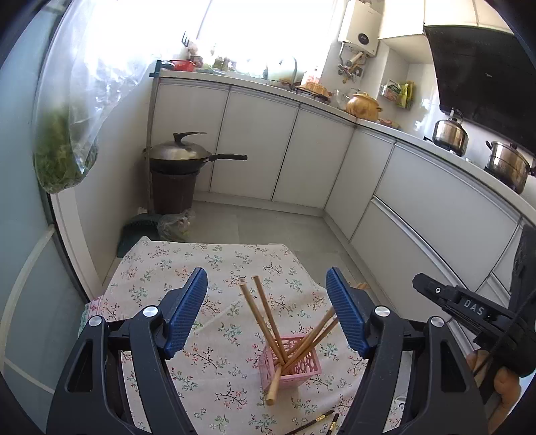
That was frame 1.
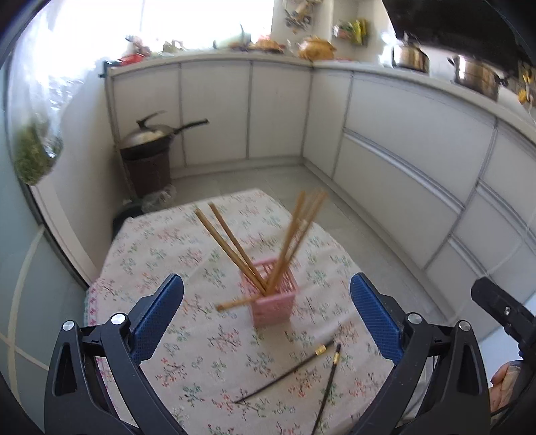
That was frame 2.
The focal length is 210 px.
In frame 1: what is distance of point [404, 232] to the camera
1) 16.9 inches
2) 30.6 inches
2)
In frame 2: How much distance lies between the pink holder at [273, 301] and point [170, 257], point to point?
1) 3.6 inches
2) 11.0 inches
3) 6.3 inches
2)
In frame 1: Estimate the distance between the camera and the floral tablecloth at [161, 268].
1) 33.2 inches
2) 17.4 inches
2)
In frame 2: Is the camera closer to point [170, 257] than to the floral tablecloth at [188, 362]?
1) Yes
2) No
2)
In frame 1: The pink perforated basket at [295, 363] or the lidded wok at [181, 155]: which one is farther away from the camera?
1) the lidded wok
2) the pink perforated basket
1)
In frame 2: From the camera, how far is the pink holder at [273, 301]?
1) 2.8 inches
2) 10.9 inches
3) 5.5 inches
2)
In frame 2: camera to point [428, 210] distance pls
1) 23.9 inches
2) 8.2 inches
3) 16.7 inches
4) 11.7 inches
1)
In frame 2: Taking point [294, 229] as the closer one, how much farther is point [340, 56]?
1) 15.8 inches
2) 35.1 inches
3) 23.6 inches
2)
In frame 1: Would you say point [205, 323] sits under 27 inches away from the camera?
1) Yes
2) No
1)
